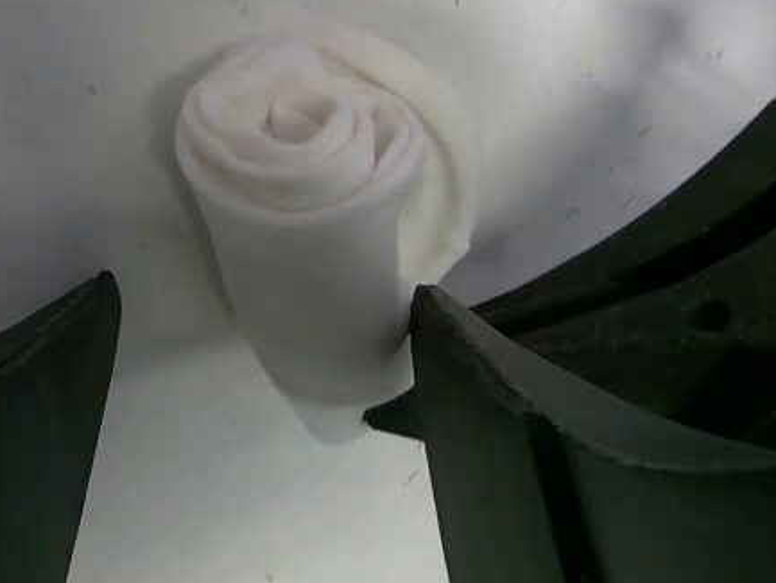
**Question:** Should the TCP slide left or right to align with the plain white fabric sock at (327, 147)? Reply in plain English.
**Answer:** For alignment with the plain white fabric sock at (327, 147), the direction of travel is right.

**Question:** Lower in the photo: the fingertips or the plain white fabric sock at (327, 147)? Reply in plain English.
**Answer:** The fingertips are lower in the photo.

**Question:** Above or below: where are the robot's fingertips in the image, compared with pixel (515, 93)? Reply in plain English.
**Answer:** In the image, the robot's fingertips are below pixel (515, 93).

